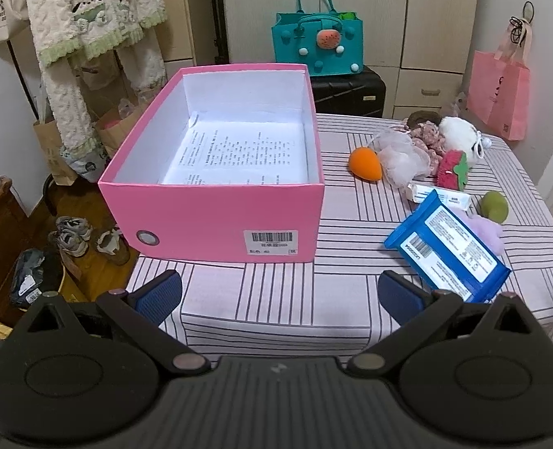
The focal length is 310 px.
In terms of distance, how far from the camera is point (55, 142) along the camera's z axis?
1045 millimetres

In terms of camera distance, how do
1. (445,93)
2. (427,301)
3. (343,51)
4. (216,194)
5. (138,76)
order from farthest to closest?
1. (445,93)
2. (138,76)
3. (343,51)
4. (216,194)
5. (427,301)

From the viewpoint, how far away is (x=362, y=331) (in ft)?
0.875

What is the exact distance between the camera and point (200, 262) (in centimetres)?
32.2

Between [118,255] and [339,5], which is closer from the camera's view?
[339,5]

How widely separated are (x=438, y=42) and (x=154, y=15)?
3.726 ft

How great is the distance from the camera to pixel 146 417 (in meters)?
0.043

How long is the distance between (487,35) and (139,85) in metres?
1.482

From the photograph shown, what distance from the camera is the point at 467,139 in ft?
1.249

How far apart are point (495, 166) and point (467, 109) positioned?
87.5cm

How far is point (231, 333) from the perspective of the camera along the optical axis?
0.277m

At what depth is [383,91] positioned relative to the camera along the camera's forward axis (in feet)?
3.142

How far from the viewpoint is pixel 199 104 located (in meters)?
0.475

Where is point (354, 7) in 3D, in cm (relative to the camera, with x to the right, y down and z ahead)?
(29.2, -79.6, 89.9)

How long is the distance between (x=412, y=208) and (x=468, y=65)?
1.189m

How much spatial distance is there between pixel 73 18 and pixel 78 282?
967 mm

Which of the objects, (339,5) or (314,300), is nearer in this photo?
(314,300)

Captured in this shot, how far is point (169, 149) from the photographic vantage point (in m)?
0.416

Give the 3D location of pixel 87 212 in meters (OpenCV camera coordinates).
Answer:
(-0.922, -0.044, 1.287)

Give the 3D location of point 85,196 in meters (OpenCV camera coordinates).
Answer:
(-0.990, -0.128, 1.361)

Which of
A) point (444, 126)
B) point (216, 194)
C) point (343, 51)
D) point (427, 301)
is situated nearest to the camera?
point (427, 301)

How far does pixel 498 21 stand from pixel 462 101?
0.427 meters

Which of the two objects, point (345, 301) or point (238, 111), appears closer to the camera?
point (345, 301)
